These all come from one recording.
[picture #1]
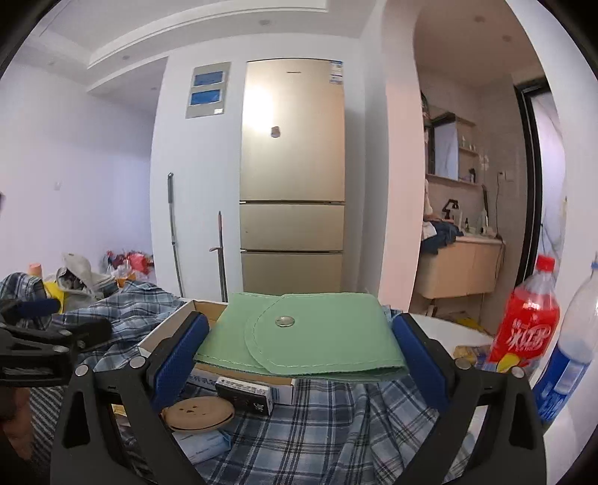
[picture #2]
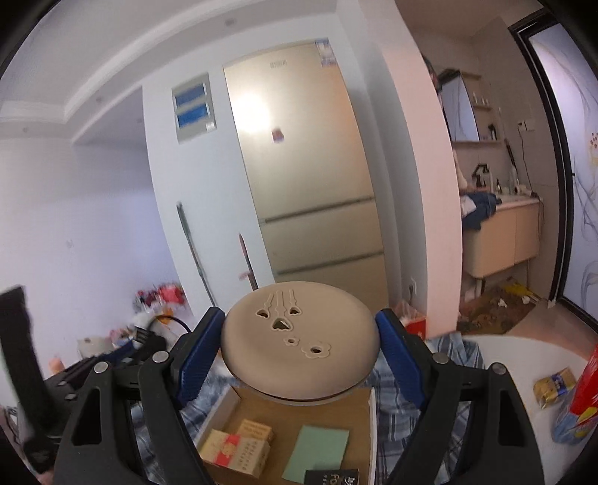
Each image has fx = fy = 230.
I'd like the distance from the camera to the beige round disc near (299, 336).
around 0.10 metres
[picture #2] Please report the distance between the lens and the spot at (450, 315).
around 1.15 metres
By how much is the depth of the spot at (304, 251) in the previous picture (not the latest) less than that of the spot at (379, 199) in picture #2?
0.28 metres
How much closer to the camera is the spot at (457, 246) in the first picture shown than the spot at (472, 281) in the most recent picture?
0.25 metres
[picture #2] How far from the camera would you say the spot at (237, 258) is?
around 1.62 metres
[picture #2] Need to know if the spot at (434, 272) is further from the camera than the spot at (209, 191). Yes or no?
no
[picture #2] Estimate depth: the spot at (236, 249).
around 1.60 metres
